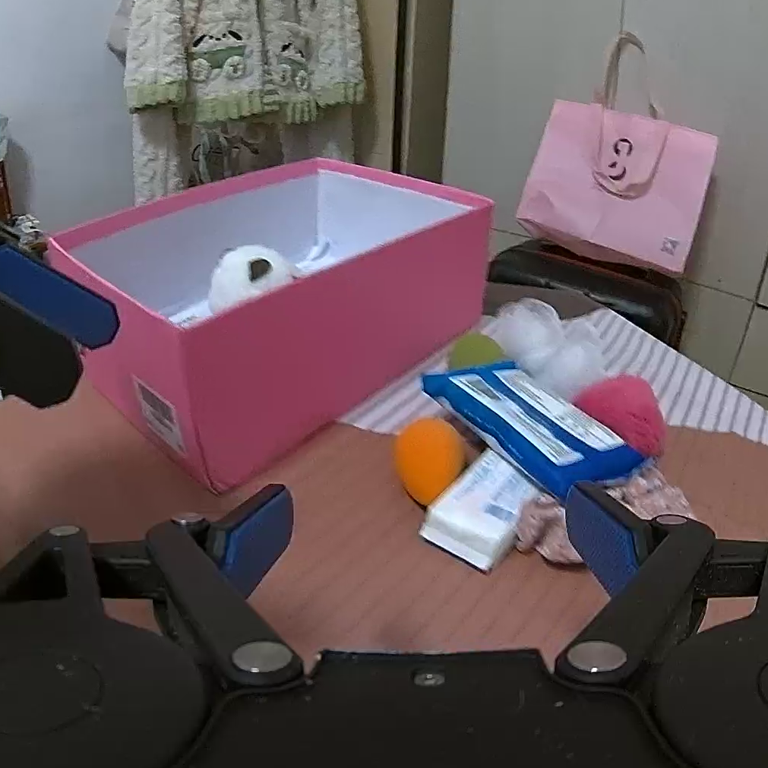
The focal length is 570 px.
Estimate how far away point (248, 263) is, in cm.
39.6
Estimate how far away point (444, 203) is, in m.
0.465
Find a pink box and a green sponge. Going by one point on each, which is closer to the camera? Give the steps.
Pink box: pixel (392, 252), depth ≈ 34.8 cm
Green sponge: pixel (472, 348), depth ≈ 39.2 cm
Comparison: 34.8 < 39.2
Closer: pink box
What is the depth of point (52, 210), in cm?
134.9
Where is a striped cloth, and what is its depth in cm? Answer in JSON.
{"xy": [696, 399], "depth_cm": 41.5}
